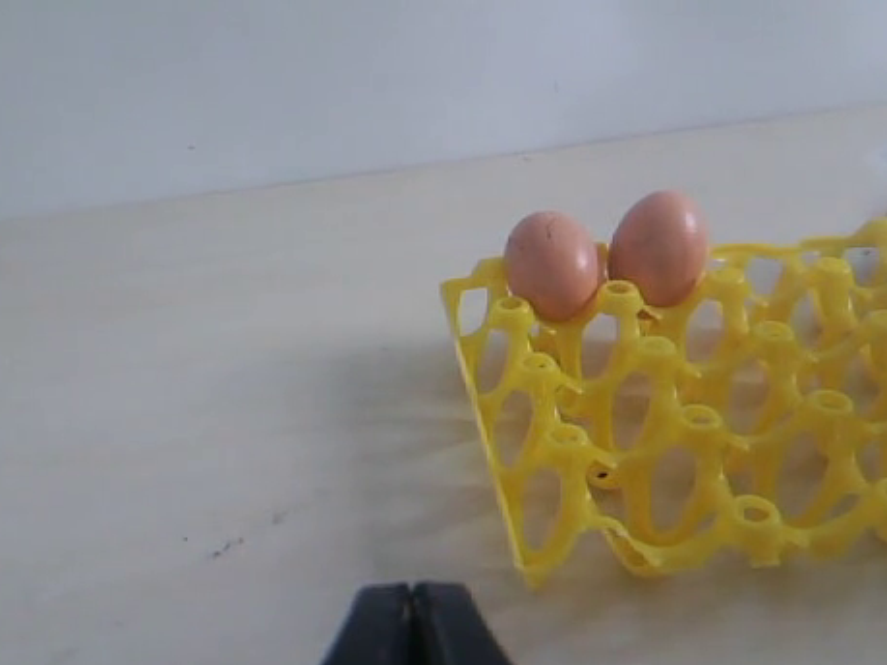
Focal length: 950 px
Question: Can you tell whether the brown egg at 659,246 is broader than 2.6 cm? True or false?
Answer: True

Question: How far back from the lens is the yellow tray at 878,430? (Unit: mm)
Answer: Approximately 359 mm

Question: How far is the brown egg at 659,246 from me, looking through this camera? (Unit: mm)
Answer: Approximately 414 mm

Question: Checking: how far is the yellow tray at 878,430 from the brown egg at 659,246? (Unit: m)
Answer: Approximately 0.116 m

